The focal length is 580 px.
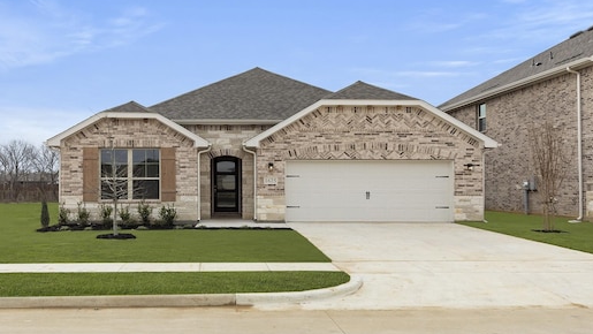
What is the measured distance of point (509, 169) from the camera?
87.4ft

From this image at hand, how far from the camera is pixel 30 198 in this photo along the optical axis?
1631 inches

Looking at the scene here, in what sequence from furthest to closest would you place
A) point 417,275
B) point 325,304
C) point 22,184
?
point 22,184, point 417,275, point 325,304

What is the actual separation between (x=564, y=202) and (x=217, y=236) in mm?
14244

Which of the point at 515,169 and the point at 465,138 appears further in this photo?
the point at 515,169

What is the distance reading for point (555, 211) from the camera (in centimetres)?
2352

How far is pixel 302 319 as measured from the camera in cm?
744

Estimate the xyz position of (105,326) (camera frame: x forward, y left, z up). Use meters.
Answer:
(6.99, 2.33, -1.94)

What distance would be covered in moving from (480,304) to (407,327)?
6.19 ft

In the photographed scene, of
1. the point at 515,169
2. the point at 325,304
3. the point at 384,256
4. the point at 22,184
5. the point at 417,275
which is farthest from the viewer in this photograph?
the point at 22,184

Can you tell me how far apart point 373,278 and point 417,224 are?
1070 cm

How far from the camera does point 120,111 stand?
20.1 m

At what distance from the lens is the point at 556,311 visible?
8133 millimetres

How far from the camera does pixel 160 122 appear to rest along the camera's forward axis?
20.1 meters

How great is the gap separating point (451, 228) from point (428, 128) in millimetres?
4015

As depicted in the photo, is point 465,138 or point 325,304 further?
point 465,138

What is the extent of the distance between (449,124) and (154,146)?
1058 centimetres

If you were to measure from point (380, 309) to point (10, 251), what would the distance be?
29.2 ft

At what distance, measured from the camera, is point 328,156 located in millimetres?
20706

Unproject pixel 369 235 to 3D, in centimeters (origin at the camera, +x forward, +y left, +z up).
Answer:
(1673, -208, -197)

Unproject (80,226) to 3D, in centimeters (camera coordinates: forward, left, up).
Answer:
(1884, 714, -196)

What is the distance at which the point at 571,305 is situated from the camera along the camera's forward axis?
847cm

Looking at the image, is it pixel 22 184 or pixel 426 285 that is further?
pixel 22 184
